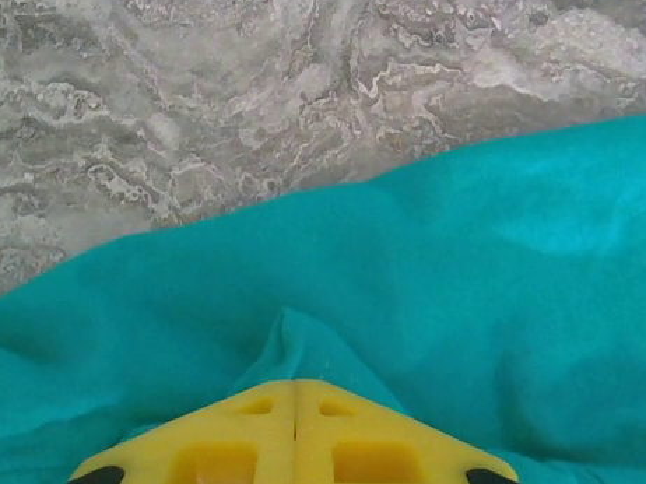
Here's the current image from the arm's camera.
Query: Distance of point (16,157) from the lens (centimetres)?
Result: 13.5 centimetres.
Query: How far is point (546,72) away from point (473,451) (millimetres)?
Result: That's roughly 107 millimetres.
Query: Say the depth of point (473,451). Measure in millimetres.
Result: Roughly 70 millimetres.
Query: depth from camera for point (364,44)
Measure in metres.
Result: Estimated at 0.139 metres.
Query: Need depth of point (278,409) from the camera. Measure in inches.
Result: Depth: 3.2 inches.
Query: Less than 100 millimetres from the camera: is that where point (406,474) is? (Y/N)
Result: Y
